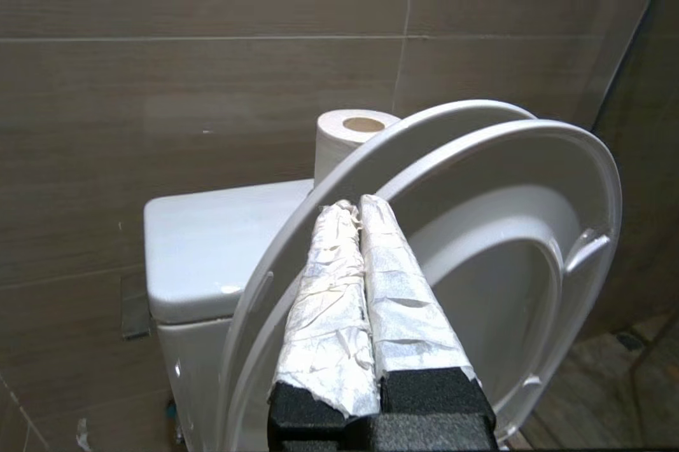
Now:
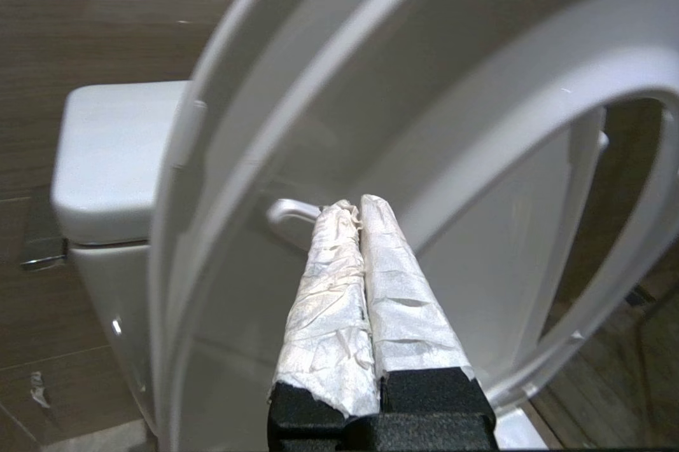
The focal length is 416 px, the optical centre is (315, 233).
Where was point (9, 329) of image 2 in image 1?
[66, 380]
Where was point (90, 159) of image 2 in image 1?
[170, 260]
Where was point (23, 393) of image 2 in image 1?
[70, 438]
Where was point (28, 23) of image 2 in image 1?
[110, 145]
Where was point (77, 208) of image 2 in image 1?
[167, 298]
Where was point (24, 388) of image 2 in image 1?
[71, 434]
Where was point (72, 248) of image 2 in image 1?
[158, 325]
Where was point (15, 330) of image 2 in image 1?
[71, 381]
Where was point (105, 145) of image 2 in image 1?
[179, 248]
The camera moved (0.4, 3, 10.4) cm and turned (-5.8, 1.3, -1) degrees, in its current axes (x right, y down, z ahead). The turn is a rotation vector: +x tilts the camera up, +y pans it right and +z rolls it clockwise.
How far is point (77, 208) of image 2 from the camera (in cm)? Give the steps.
In image 1: (167, 298)
Lens distortion: small
Without the rotation = (167, 298) rotated by (5.8, -1.3, 1) degrees = (157, 253)
Disparity in x = 157 - 77 = 80 px
Pixels from centre = 157 - 315 = -158 px
Depth = (focal length · move right - pixels from centre · move ahead) / disparity = (416 · 0.4 - (-158) · 10.4) / 80 = (166.4 - (-1643.2)) / 80 = 1809.6 / 80 = 22.6 cm
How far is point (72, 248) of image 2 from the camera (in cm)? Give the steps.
In image 1: (158, 325)
Lens distortion: small
Without the rotation = (158, 325) rotated by (5.8, -1.3, 1) degrees = (149, 279)
Disparity in x = 149 - 72 = 77 px
Pixels from centre = 149 - 315 = -166 px
Depth = (focal length · move right - pixels from centre · move ahead) / disparity = (416 · 0.4 - (-166) · 10.4) / 77 = (166.4 - (-1726.4)) / 77 = 1892.8 / 77 = 24.6 cm
